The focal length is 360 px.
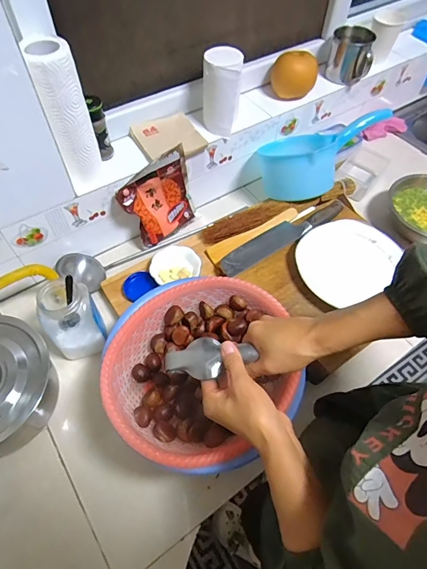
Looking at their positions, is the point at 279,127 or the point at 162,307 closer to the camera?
the point at 162,307

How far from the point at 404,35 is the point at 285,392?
1057 mm

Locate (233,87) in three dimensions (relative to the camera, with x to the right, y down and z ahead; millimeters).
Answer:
(36, -356, 654)

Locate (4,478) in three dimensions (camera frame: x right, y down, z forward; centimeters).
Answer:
(-32.0, 29.7, 55.5)

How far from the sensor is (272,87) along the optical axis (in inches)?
32.30

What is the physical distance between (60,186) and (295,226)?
0.443 metres

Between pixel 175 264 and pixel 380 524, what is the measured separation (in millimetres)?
543

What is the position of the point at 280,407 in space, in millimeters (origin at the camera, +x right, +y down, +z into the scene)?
(89, 162, 478)

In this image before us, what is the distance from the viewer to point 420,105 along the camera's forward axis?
42.81 inches

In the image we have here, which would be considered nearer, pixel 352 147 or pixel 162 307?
pixel 162 307

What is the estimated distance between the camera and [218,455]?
0.439m

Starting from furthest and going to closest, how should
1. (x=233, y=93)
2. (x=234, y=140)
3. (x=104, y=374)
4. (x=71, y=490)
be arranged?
(x=234, y=140)
(x=233, y=93)
(x=71, y=490)
(x=104, y=374)

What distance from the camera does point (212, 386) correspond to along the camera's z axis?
1.396 feet

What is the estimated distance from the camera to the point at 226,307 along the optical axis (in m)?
0.585

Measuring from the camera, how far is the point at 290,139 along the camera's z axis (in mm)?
843

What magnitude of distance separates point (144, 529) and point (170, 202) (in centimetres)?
58.2

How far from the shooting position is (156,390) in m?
0.529

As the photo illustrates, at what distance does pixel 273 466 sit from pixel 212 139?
24.13 inches

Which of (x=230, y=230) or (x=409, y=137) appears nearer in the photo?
(x=230, y=230)

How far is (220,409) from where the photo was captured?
0.387m

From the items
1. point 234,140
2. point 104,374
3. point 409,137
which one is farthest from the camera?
point 409,137

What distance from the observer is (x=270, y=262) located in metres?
0.696

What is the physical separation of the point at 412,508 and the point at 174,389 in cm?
34.0
